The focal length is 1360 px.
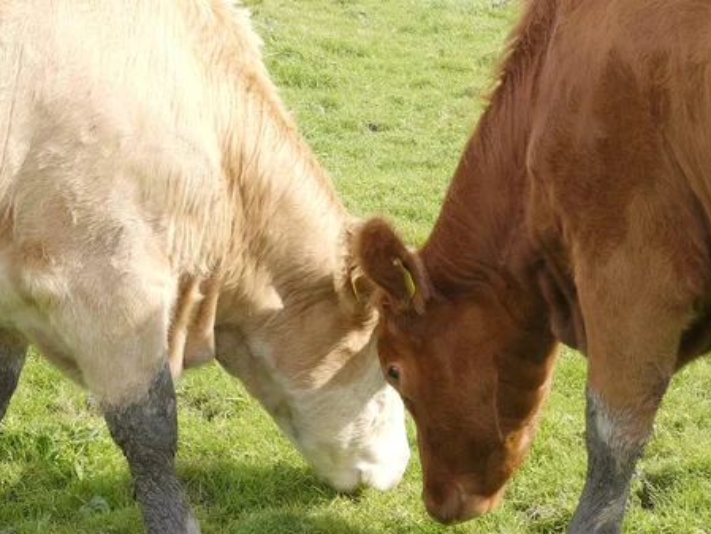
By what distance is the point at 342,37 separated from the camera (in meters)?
14.1

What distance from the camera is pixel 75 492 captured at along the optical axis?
6367mm

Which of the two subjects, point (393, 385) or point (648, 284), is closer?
point (648, 284)

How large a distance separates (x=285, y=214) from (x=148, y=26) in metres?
1.02

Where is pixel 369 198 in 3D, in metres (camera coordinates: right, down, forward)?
(0.10, -0.50, 10.02)

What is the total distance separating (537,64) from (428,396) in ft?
4.86

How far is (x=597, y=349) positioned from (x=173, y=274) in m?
1.70

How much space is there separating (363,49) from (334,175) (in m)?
3.68

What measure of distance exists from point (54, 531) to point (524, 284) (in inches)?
95.2

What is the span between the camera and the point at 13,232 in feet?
16.6

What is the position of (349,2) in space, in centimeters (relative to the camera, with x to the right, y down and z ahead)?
(-7, -308, 1582)

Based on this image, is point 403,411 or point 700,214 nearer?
point 700,214

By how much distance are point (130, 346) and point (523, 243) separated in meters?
1.56

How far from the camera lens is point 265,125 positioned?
5676 mm

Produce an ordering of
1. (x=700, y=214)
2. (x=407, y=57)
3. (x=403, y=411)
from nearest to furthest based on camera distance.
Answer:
(x=700, y=214)
(x=403, y=411)
(x=407, y=57)

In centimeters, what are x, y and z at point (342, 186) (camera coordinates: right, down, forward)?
(-10, -61, 1021)

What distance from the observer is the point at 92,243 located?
508cm

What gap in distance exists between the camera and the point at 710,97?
167 inches

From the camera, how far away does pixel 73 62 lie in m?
5.06

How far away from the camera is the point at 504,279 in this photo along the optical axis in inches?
210

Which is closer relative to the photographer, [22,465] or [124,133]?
[124,133]

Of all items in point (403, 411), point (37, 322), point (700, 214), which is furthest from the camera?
point (403, 411)

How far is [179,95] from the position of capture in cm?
526
